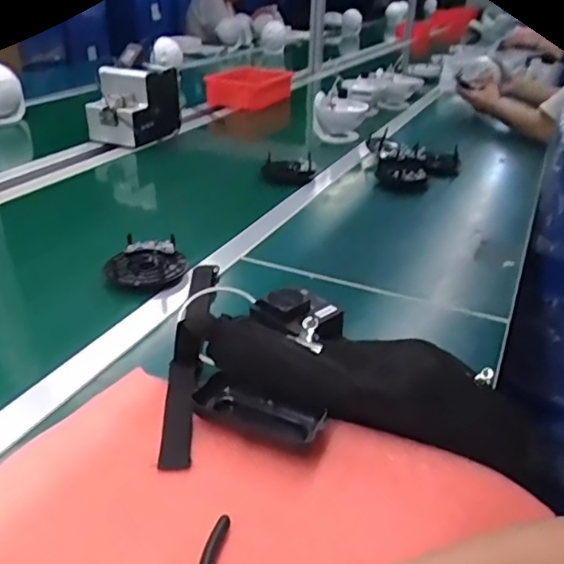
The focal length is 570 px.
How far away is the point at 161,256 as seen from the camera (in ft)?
2.430

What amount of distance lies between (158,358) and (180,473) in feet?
0.506

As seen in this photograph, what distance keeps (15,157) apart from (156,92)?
1.608 ft

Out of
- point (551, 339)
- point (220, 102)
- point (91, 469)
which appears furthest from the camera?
point (220, 102)

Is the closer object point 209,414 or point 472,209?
point 209,414

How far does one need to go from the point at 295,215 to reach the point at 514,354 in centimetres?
52.4

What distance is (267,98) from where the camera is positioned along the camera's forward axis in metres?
1.607

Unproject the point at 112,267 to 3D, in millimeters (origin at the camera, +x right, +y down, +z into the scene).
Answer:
(-208, -18, 695)

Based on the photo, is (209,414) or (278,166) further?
(278,166)

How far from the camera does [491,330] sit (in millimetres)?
650

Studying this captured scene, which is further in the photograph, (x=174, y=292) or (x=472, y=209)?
(x=472, y=209)

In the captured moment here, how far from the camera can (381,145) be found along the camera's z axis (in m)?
1.237

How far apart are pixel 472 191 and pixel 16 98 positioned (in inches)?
43.68

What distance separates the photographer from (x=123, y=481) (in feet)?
1.402

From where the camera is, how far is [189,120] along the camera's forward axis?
150.2cm

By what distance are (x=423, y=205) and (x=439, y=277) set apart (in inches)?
10.86

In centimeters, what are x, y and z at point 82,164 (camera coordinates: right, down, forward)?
(-44.5, -26.2, 126.2)

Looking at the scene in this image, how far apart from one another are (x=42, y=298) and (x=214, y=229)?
0.483 meters

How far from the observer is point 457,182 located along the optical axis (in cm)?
117.6

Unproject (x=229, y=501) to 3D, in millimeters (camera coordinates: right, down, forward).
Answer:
(-39, 161, 414)

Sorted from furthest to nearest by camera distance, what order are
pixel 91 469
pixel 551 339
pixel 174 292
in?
pixel 551 339
pixel 174 292
pixel 91 469

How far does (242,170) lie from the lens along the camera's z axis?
117.5 centimetres

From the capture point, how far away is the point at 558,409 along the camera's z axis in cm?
109.1
